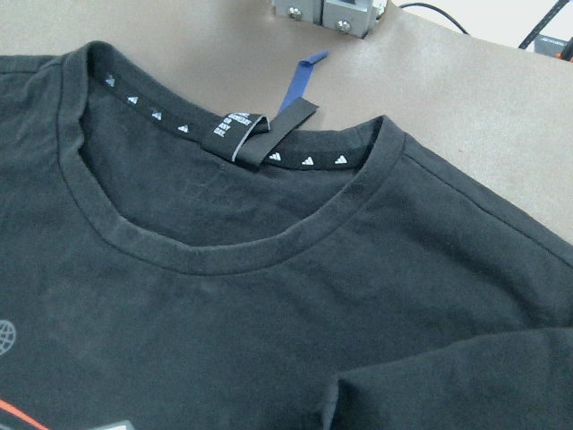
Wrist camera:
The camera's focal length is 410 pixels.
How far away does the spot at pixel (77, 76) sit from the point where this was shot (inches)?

I'd say 10.1 inches.

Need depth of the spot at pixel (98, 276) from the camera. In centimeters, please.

I'd estimate 22.2 centimeters.

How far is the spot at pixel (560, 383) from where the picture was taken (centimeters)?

Around 19.4 centimeters.

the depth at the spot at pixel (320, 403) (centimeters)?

The camera is 19.8 centimeters from the spot at pixel (320, 403).

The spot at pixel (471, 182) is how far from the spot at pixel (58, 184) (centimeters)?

I'd say 23.4 centimeters.

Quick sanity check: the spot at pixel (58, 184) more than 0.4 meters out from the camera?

No

